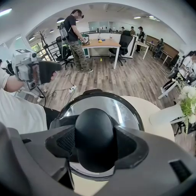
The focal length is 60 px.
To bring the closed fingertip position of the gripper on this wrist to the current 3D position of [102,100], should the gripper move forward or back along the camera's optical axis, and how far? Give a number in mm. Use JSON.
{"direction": "forward", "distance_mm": 23}

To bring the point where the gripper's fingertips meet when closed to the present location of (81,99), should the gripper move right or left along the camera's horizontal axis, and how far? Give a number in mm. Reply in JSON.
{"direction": "left", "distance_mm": 27}

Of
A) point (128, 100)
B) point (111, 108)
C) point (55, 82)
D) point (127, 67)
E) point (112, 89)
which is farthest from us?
point (127, 67)

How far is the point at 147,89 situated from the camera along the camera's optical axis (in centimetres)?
134.4

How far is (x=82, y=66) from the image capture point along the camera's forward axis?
1545 mm

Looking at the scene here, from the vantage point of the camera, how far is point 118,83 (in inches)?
57.89

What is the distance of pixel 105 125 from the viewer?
0.079 metres

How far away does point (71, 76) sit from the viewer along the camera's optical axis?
1667 mm

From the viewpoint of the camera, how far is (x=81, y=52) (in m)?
1.198

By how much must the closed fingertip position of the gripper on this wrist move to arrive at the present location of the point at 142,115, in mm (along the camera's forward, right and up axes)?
(236, 322, -70)

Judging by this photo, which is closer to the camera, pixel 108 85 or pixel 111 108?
pixel 111 108

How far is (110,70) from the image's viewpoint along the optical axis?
175.7cm

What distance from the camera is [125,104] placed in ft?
0.406

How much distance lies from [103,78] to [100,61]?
995mm

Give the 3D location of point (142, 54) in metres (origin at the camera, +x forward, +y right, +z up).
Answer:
(2.645, 2.842, 2.720)

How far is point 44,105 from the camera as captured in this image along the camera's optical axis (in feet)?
3.949

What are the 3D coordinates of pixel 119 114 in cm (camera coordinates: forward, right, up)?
(11.6, 4.6, -3.5)

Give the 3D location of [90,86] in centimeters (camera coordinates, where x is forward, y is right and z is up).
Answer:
(143.9, -18.9, 28.8)

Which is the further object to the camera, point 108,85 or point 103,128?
point 108,85

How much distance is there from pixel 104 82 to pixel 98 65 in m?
0.915

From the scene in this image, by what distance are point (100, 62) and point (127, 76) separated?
1.154m

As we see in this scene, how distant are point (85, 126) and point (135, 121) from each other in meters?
0.108

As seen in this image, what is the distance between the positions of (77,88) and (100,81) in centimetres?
62.9

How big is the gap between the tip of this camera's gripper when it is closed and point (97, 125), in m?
0.033

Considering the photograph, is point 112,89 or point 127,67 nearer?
point 112,89

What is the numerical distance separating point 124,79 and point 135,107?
4.569 feet

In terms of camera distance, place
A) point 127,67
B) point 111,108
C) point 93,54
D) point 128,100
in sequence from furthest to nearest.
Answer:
1. point 93,54
2. point 127,67
3. point 128,100
4. point 111,108
